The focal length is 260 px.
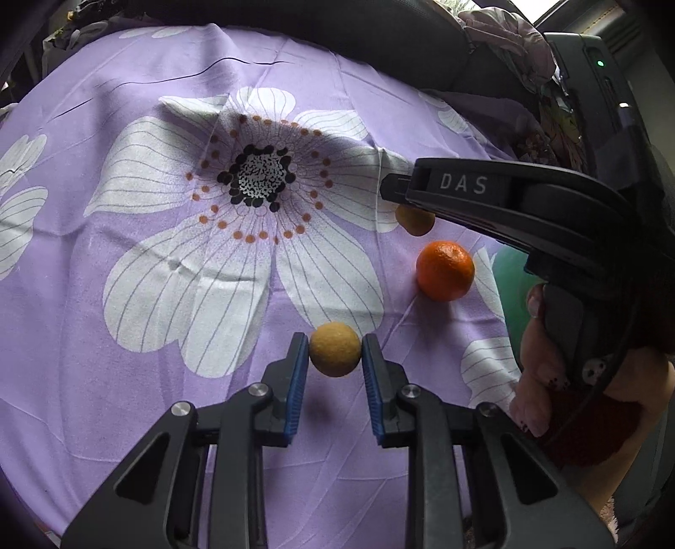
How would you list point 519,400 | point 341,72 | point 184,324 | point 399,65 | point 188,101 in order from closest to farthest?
point 519,400 → point 184,324 → point 188,101 → point 341,72 → point 399,65

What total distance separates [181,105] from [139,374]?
0.172 m

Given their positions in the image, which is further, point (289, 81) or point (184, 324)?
point (289, 81)

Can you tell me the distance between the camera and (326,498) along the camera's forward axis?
0.323 feet

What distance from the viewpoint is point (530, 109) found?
0.428 metres

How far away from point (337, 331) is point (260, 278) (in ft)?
0.187

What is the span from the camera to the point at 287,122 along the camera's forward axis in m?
0.163

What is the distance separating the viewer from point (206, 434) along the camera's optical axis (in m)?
0.062

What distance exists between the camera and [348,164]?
18.3cm

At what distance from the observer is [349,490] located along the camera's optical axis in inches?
4.13

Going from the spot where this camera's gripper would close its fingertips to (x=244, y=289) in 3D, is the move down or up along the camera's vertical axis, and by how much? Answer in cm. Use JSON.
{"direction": "up", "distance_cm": 2.8}

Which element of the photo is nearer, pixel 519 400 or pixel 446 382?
pixel 519 400

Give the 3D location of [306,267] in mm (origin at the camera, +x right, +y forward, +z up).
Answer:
(-20, 162, 6)

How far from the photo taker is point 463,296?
195 millimetres

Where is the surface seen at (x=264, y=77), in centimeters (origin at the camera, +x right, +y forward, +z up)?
(-8.0, 21.2, 21.7)

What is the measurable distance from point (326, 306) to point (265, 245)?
5.2cm

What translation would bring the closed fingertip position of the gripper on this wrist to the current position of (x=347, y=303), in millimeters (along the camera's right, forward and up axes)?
(6, 33, 18)

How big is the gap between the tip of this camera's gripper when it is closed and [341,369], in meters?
0.020

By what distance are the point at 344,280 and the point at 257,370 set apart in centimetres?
7.9

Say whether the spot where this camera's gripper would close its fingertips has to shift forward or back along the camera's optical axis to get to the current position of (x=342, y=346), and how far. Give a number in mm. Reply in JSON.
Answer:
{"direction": "back", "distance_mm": 18}

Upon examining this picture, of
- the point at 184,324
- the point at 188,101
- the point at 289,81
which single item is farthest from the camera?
the point at 289,81

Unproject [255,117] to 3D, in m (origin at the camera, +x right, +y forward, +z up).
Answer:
(-0.059, 0.152, 0.113)

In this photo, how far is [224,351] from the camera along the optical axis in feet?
0.383

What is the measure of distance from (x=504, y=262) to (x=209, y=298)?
25.0 cm

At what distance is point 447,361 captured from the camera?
173 millimetres

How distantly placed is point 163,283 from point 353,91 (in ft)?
1.027

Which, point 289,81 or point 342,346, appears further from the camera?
point 289,81
